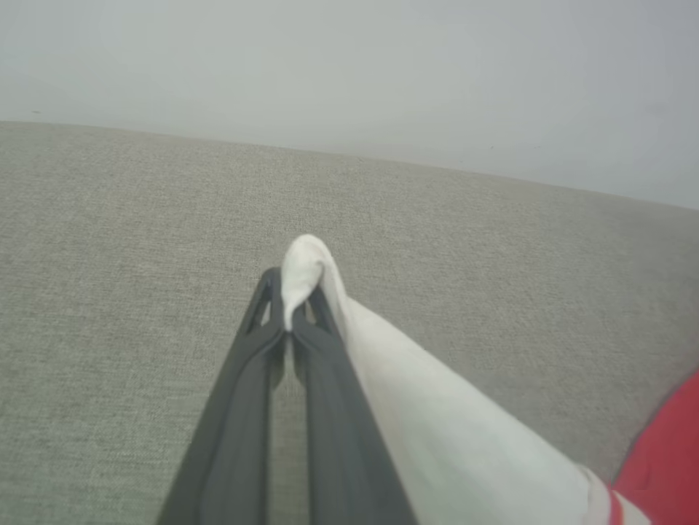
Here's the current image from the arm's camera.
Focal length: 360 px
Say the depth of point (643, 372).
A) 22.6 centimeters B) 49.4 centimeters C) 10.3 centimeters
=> A)
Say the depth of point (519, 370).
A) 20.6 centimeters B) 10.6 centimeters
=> A)
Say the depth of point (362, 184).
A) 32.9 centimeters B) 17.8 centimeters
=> A)
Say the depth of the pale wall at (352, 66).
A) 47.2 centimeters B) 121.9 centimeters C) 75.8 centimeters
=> A)
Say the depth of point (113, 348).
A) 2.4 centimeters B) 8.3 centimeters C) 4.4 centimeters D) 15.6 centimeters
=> D)
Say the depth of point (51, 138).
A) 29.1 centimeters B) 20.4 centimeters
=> A)
